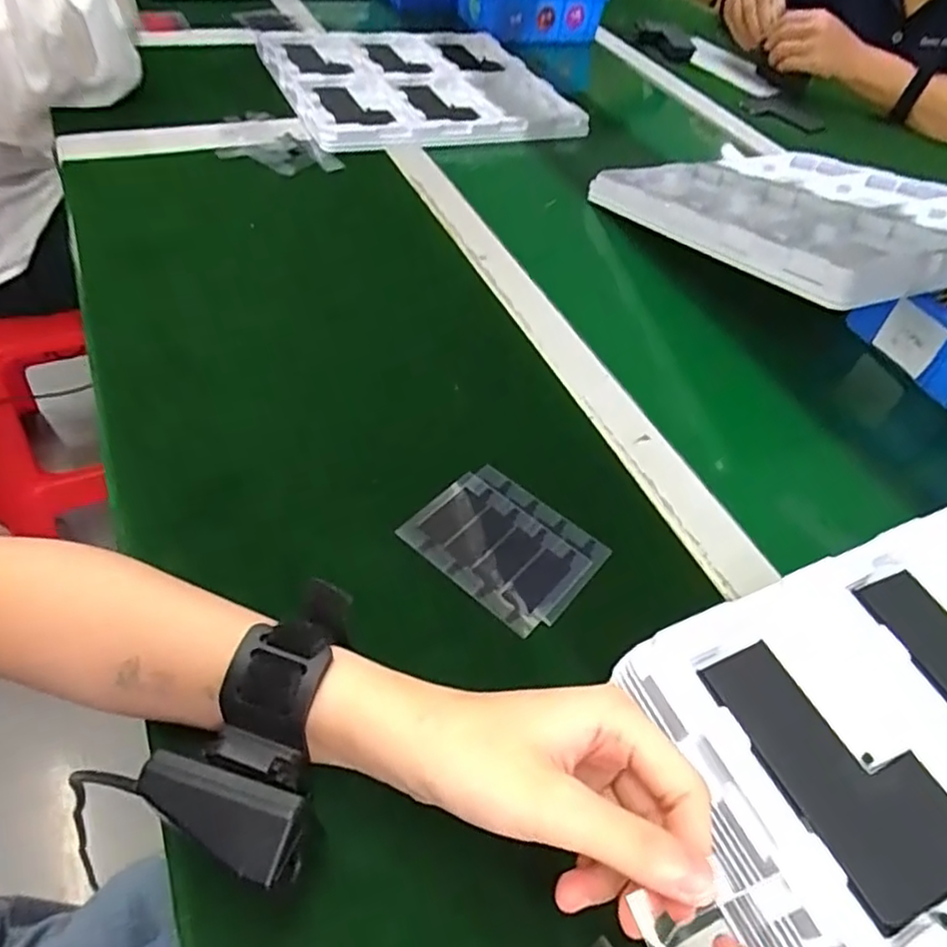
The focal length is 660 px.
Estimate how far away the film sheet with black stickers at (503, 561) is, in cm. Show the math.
Endpoints: (440, 493), (572, 601)
Actual size ≈ 9.7 cm
Size in pixels = √((572 - 440)² + (601 - 493)²) = 171 px
Distance from the camera = focal length · actual size / size in pixels = 660 · 9.7 / 171 = 37.4 cm
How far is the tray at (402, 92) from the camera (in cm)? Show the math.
Endpoints: (288, 103), (574, 103)
Actual size ≈ 35.0 cm
Size in pixels = 574 - 288 = 286 px
Distance from the camera = focal length · actual size / size in pixels = 660 · 35.0 / 286 = 80.8 cm
